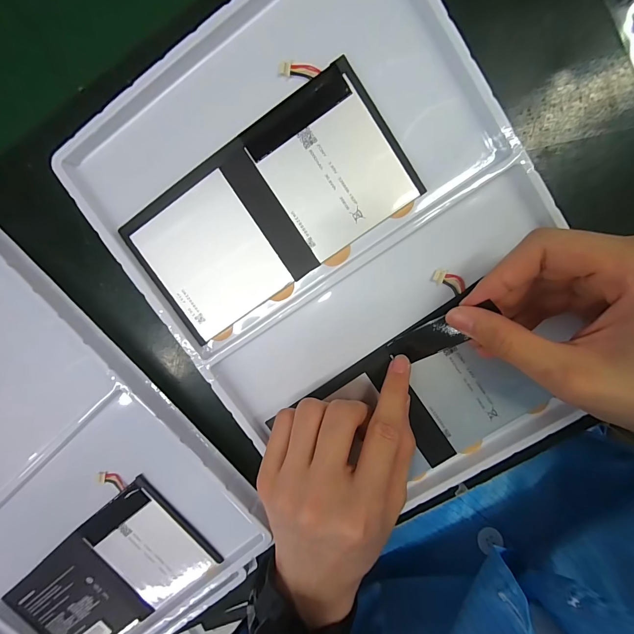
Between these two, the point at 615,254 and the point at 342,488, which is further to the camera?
the point at 342,488

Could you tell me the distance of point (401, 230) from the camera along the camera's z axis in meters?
0.207

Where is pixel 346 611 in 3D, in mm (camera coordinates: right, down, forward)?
(19, 185, 205)

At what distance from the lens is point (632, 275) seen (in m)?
0.133

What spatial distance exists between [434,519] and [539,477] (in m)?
0.090

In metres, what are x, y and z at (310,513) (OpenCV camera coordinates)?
(-0.003, 0.098, 0.164)

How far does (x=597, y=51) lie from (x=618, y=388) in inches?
7.99

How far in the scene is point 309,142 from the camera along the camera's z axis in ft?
0.652

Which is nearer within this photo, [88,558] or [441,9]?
[441,9]

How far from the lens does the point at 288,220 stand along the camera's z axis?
8.09 inches

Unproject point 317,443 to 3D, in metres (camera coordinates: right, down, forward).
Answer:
(0.000, 0.070, 0.182)

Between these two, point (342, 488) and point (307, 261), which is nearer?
point (342, 488)

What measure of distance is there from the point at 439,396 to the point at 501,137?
0.529 feet

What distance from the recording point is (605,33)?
0.197 m

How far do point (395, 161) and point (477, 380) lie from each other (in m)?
0.149

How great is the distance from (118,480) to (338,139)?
293 mm

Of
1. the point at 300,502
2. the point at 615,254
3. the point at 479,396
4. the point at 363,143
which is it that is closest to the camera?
the point at 615,254

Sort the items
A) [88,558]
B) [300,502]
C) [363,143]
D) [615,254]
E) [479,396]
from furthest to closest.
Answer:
[88,558]
[479,396]
[363,143]
[300,502]
[615,254]

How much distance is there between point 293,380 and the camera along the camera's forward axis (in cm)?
22.8

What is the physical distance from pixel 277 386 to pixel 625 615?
0.685 ft

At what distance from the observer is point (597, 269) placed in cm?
14.2

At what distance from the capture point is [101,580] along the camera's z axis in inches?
10.53

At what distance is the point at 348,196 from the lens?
0.203 meters
